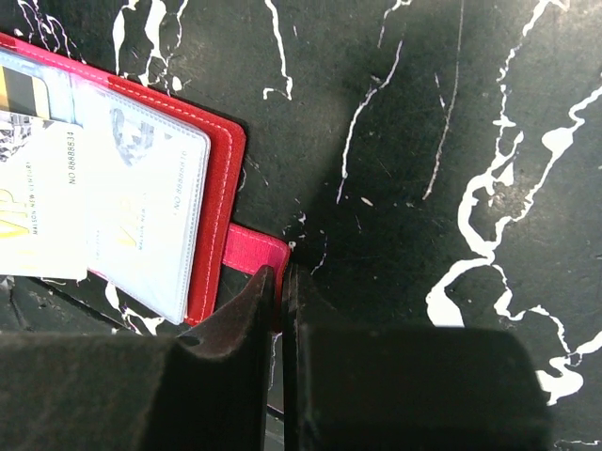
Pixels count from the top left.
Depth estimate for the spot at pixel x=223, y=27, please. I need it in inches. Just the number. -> 4.6
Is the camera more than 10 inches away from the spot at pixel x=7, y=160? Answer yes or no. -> no
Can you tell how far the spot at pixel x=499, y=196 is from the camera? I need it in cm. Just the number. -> 11.3
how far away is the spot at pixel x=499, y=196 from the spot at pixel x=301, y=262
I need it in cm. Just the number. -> 7.5
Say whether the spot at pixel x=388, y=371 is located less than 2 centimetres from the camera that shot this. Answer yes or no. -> no
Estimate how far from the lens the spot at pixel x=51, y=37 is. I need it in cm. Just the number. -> 14.0
